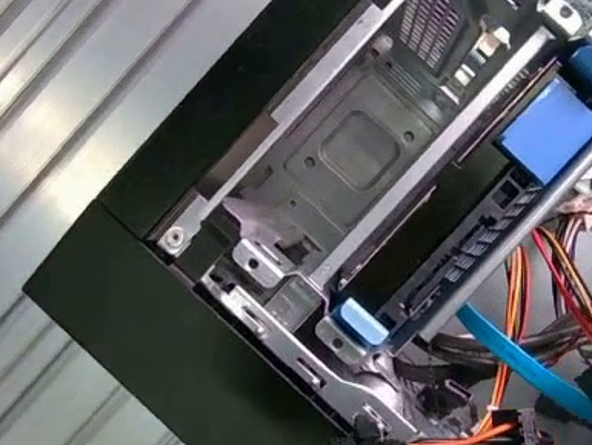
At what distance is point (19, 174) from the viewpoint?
0.371 meters

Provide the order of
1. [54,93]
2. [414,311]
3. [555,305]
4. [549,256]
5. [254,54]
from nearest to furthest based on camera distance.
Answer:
[254,54], [414,311], [549,256], [555,305], [54,93]

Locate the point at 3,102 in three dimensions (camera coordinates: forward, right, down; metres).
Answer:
(0.370, -0.173, -0.071)

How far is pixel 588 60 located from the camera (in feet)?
0.581

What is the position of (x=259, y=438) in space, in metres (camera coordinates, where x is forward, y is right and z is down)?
(0.178, -0.011, 0.063)

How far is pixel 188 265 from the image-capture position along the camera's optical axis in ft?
0.604

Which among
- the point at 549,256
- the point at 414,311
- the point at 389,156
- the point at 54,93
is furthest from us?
the point at 54,93

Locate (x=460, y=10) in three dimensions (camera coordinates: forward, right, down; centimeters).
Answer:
(23.2, 6.4, -8.2)

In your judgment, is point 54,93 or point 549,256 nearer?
point 549,256

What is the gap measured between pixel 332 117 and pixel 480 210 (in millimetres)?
168

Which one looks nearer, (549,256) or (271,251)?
(271,251)

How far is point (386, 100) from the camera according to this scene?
34.2cm

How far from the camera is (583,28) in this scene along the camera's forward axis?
319 millimetres

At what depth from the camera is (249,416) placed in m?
0.178

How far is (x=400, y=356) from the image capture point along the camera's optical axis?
29.1 centimetres

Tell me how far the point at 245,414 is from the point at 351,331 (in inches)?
1.60

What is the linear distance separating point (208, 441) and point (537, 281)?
0.216 metres

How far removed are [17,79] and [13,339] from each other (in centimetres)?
15.5

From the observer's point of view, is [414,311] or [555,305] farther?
[555,305]

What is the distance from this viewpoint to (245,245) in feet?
0.634

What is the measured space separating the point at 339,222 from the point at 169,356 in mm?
180

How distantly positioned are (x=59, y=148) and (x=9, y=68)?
56 mm

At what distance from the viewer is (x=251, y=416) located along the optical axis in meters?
0.178
